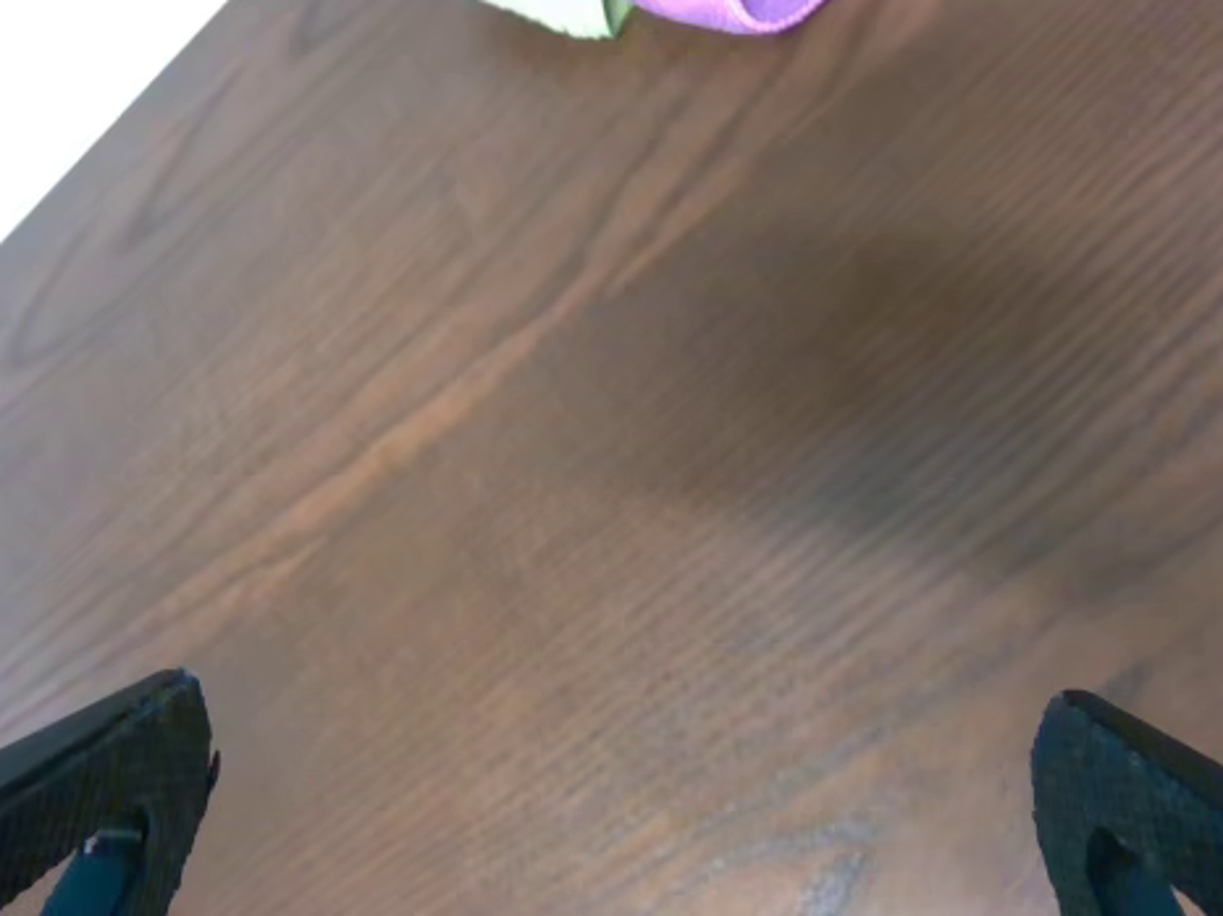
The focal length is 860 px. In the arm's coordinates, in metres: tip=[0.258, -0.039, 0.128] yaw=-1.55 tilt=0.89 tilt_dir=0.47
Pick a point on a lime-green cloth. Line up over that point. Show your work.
Lime-green cloth: at (599, 11)
Going straight down, the gripper lands at: (885, 752)
Offset right in the picture ≈ -0.074 m
Offset up in the picture ≈ 0.257 m
Picture right, in the arm's axes = (cos(yaw), sin(yaw)) = (cos(-1.55), sin(-1.55)) = (0.021, -1.000)
Picture up, in the arm's axes = (-sin(yaw), cos(yaw)) = (1.000, 0.021)
Move = offset right · picture right + offset up · picture up = -0.074 · (0.021, -1.000) + 0.257 · (1.000, 0.021) = (0.255, 0.079) m
Goal = tip + move = (0.258, -0.039) + (0.255, 0.079) = (0.513, 0.040) m
Distance to move = √(0.255² + 0.079²) = 0.267 m
Already lined up (within 0.02 m)? 0.267 ≥ 0.02, so no
